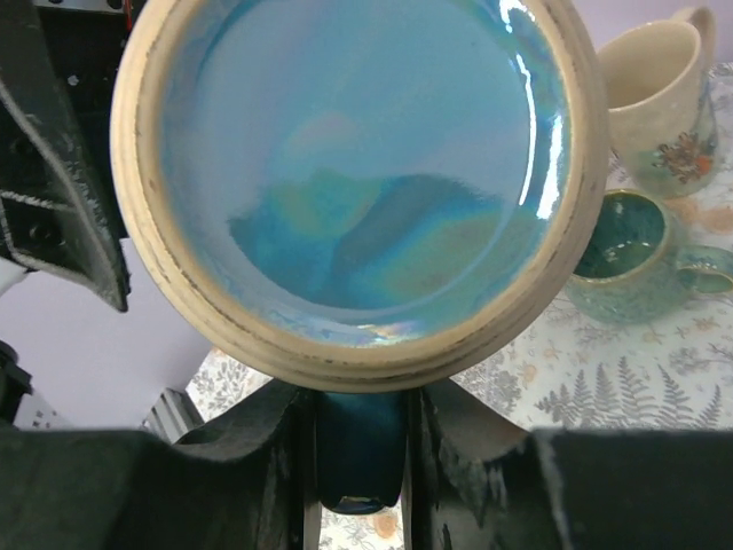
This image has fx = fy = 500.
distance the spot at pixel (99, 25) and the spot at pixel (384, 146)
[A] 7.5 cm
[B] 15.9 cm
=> B
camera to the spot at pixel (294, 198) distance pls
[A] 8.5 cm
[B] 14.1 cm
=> A
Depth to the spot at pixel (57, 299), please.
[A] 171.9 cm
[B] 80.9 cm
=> B
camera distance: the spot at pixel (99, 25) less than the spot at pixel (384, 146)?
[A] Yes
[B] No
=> B
